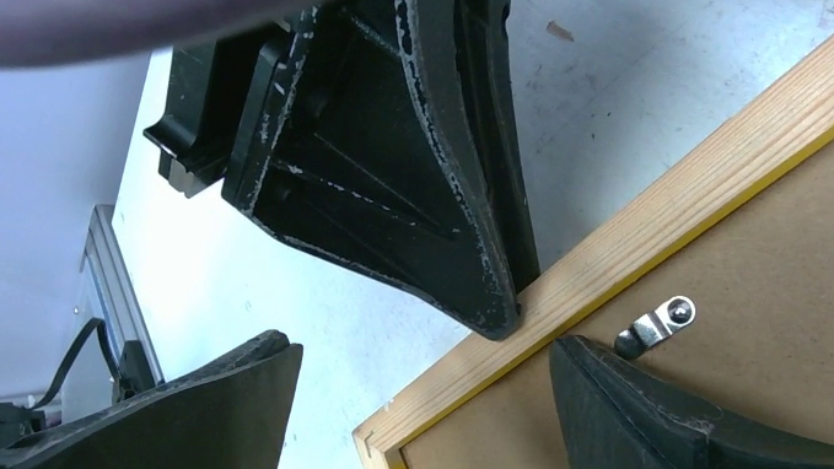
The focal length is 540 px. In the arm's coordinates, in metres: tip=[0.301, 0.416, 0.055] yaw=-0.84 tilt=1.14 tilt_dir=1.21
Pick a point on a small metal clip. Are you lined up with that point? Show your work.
Small metal clip: pixel (670, 318)
Spot straight below the gripper: (498, 339)
Gap right in the picture ≈ 0.056 m
Gap up in the picture ≈ 0.007 m
Picture right, in the arm's axes = (cos(yaw), sin(yaw)) = (cos(-0.84), sin(-0.84)) = (0.667, -0.745)
Picture up, in the arm's axes = (-sin(yaw), cos(yaw)) = (0.745, 0.667)
Move = gap right × picture right + gap up × picture up = 0.056 × (0.667, -0.745) + 0.007 × (0.745, 0.667) = (0.043, -0.037) m
Goal = tip + move = (0.301, 0.416) + (0.043, -0.037) = (0.344, 0.379) m
Length of the move = √(0.043² + (-0.037)²) = 0.057 m
Lined up (within 0.02 m)? 0.057 ≥ 0.02, so no
